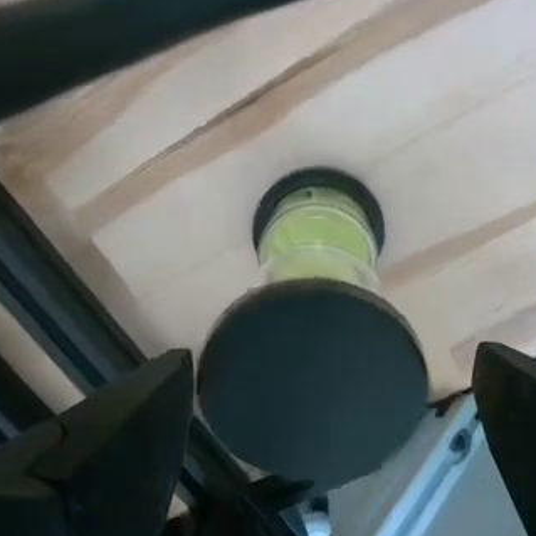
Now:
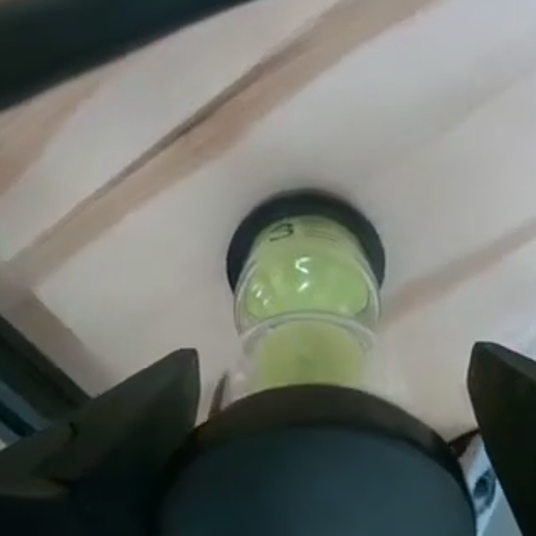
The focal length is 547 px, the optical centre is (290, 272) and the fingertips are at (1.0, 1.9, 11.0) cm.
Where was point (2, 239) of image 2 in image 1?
[71, 192]
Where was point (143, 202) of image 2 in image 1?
[192, 168]
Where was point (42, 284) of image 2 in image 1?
[101, 234]
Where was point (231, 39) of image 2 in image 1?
[279, 37]
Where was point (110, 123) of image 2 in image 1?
[173, 100]
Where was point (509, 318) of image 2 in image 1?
[492, 295]
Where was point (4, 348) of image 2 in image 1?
[64, 286]
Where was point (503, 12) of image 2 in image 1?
[498, 36]
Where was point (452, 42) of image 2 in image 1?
[456, 56]
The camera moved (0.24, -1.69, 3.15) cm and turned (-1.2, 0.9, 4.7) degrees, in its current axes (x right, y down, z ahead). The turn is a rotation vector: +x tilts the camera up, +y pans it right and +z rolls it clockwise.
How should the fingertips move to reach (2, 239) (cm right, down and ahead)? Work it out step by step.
In image 1: (71, 192)
Lens distortion: small
Corrected for the turn = (71, 192) rotated by (1.2, -0.9, -4.7) degrees = (54, 198)
Shift in x = 54 - 2 = 52 px
Pixels from centre = 54 - 290 = -236 px
Depth = (focal length * move right - pixels from centre * move ahead) / shift = (547 * 0.24 - (-236) * 3.15) / 52 = (131.28 - (-743.4)) / 52 = 874.68 / 52 = 16.8 cm
Right of the camera = (x - centre x) * depth / focal length = (2 - 290) * 16.8 / 547 = -8.8 cm
Down from the camera = (y - centre y) * depth / focal length = (239 - 272) * 16.8 / 547 = -1.0 cm
Offset = (right, down, depth) - fingertips = (-8.8, -1.0, 16.8) - (1.0, 1.9, 11.0) = (-9.8, -2.9, 5.8) cm
Between the fingers? no
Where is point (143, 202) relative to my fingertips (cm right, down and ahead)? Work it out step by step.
In image 1: (192, 168)
Lens distortion: small
Corrected for the turn = (192, 168) rotated by (1.2, -0.9, -4.7) degrees = (174, 165)
Shift in y = 165 - 202 = -37 px
Pixels from centre = 165 - 272 = -107 px
Depth = (focal length * move down - pixels from centre * move ahead) / shift = (547 * (-1.69) - (-107) * 3.15) / (-37) = (-924.43 - (-337.05)) / (-37) = -587.38 / (-37) = 15.9 cm
Right of the camera = (x - centre x) * depth / focal length = (143 - 290) * 15.9 / 547 = -4.3 cm
Down from the camera = (y - centre y) * depth / focal length = (202 - 272) * 15.9 / 547 = -2.0 cm
Offset = (right, down, depth) - fingertips = (-4.3, -2.0, 15.9) - (1.0, 1.9, 11.0) = (-5.3, -3.9, 4.9) cm
Between the fingers? no
